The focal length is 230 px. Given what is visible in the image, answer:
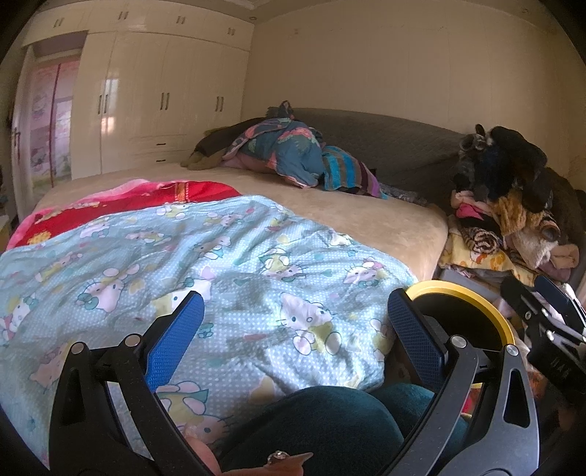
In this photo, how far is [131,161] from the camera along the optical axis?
205.8 centimetres

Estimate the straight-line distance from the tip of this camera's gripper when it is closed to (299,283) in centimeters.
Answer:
27.9

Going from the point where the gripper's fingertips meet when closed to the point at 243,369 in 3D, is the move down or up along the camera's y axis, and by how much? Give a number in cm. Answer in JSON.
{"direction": "down", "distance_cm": 11.5}

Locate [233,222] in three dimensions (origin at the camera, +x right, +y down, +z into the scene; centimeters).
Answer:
(-16.5, -3.1, 60.8)

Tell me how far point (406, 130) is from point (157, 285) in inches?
73.61

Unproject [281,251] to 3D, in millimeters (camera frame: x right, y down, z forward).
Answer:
(-25, 39, 491)

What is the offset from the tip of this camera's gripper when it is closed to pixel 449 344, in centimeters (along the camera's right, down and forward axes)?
(6.1, 0.8, -6.7)

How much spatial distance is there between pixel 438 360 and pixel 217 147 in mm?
1740

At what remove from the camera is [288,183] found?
1.314 meters

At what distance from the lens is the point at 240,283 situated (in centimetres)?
35.9

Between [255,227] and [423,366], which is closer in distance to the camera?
[423,366]

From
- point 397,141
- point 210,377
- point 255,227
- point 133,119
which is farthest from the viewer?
point 133,119

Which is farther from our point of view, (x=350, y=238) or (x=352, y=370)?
(x=350, y=238)

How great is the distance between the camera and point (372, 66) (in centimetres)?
163.3

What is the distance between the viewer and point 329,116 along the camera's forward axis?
75.31 inches

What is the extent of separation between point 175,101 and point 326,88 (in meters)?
1.808

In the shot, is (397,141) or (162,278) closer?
(162,278)

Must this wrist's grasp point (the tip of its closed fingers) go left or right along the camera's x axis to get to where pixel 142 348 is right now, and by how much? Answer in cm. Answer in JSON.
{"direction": "left", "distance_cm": 5.7}

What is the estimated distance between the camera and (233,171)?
1.557 metres

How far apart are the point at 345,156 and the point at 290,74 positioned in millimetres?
1787

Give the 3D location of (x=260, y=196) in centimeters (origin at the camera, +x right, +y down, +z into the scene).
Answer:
(-11.4, -12.7, 76.8)

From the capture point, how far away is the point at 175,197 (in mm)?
692

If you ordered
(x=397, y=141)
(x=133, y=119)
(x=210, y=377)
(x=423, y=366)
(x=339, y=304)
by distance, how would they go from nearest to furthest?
(x=423, y=366) → (x=210, y=377) → (x=339, y=304) → (x=397, y=141) → (x=133, y=119)

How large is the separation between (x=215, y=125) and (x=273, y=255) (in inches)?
114.93

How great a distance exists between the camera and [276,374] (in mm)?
217

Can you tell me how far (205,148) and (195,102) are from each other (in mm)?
1464

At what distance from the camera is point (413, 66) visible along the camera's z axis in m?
1.386
